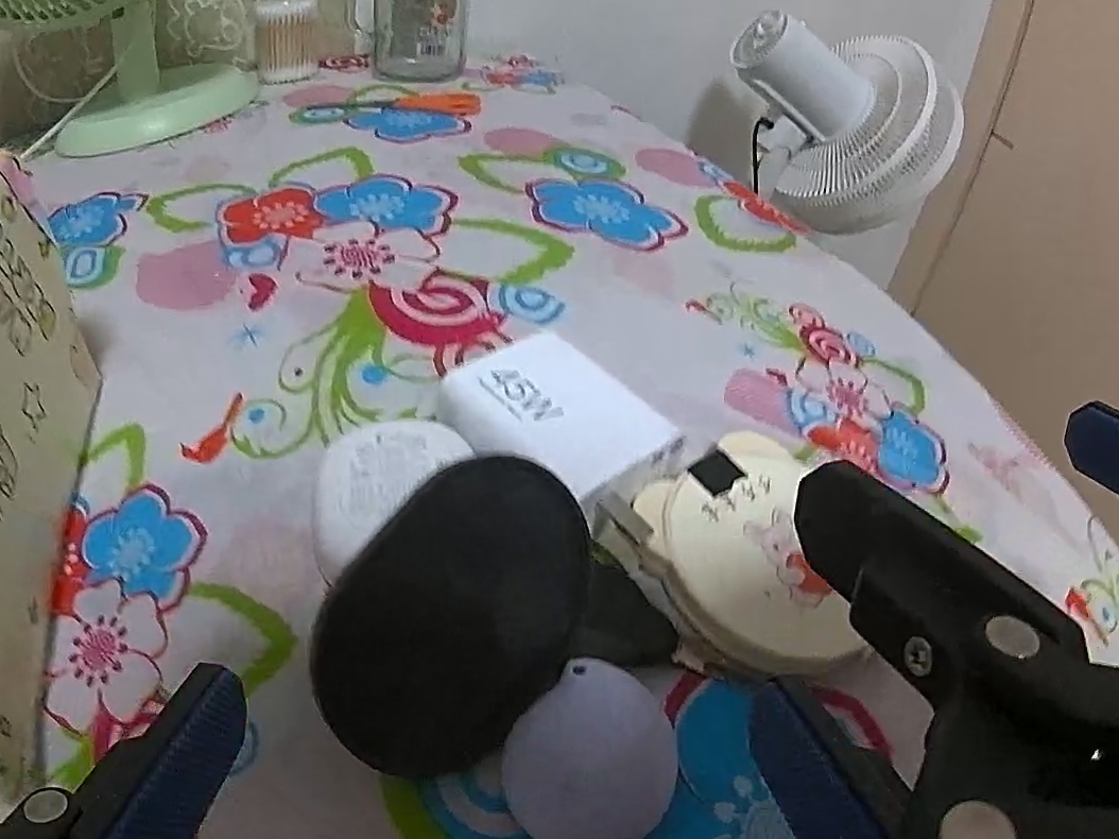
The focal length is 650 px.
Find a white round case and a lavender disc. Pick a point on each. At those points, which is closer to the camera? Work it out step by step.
White round case: pixel (382, 485), depth ~ 16.2 cm
Lavender disc: pixel (589, 777), depth ~ 13.0 cm
Compare the depths: 13.0 < 16.2
Closer: lavender disc
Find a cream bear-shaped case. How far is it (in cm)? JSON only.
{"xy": [743, 565], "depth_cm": 16.3}
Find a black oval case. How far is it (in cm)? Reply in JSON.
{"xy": [451, 613], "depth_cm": 13.2}
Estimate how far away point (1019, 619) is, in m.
0.054
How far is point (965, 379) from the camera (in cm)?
25.0
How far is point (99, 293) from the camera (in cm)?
24.4
